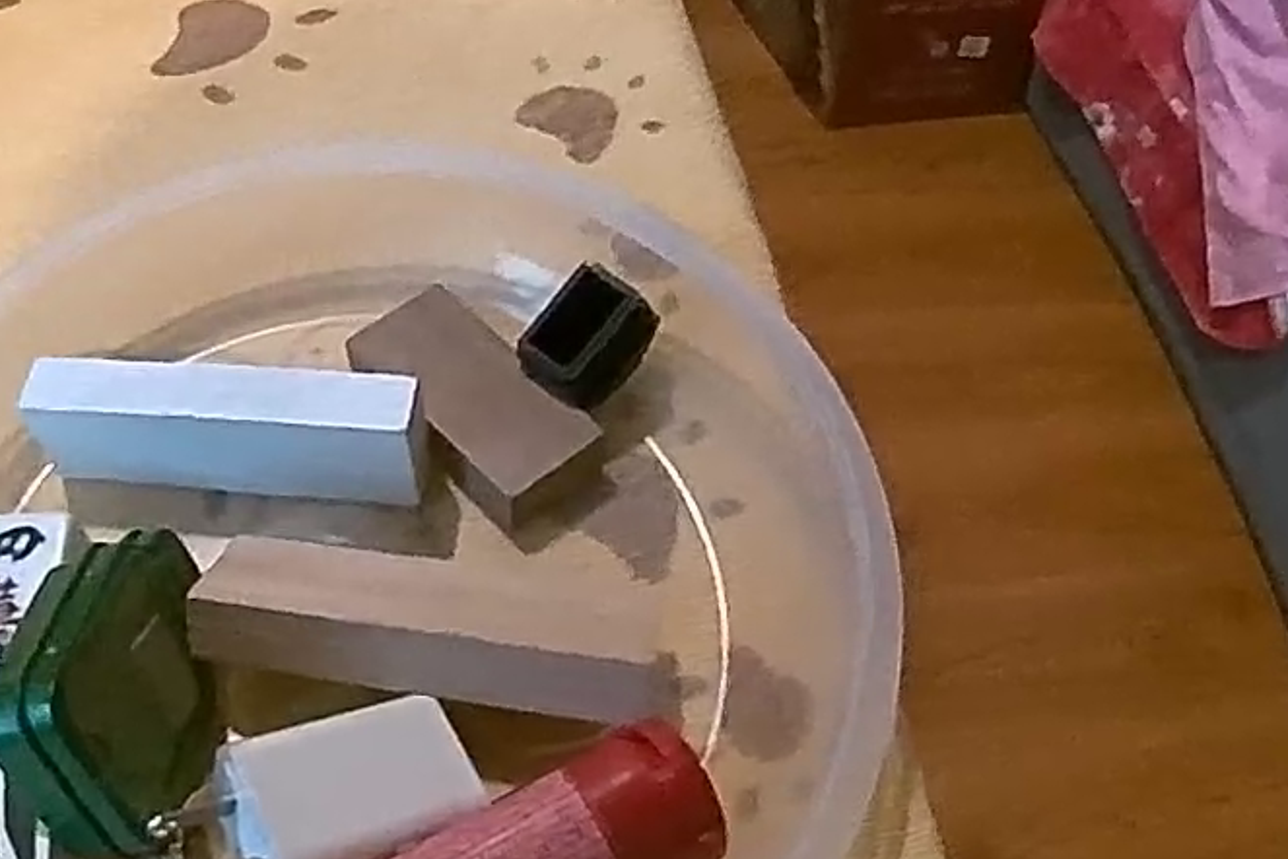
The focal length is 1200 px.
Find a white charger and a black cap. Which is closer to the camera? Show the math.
White charger: at (362, 791), depth ≈ 21.1 cm
Black cap: at (589, 335), depth ≈ 26.6 cm
Comparison: 21.1 < 26.6
Answer: white charger
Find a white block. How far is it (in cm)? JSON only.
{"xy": [226, 426], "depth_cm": 24.9}
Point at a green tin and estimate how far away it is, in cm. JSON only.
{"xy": [109, 694], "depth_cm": 20.4}
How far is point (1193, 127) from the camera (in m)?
0.972
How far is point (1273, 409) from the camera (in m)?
0.951
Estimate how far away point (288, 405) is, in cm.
24.6
